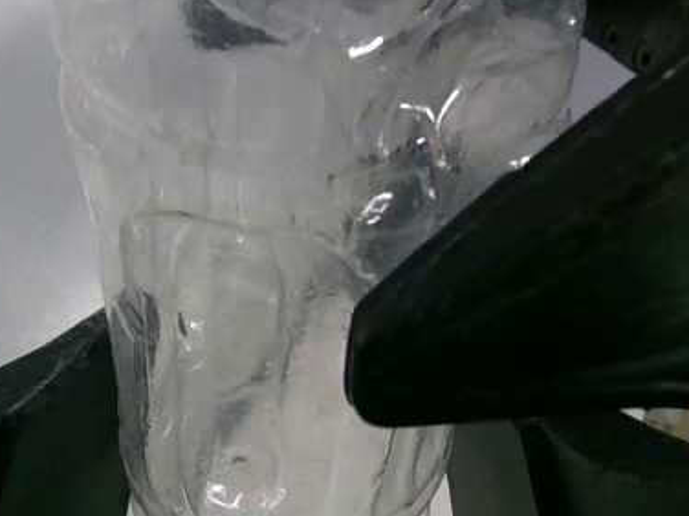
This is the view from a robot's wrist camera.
1. Could you figure out which of the surface at (662,397) and the surface at (15,64) is farther away?
the surface at (15,64)
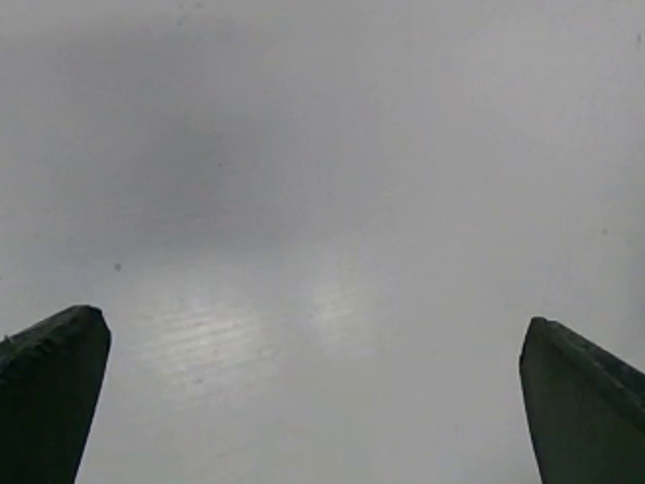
2. Could you figure out which of the surface at (382,30) and the surface at (547,89) is farther away?
the surface at (547,89)
